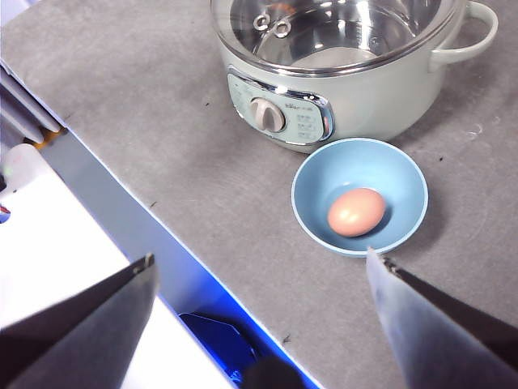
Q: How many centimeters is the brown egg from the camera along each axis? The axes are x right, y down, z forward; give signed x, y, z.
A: (8.5, 1.8, 33.8)
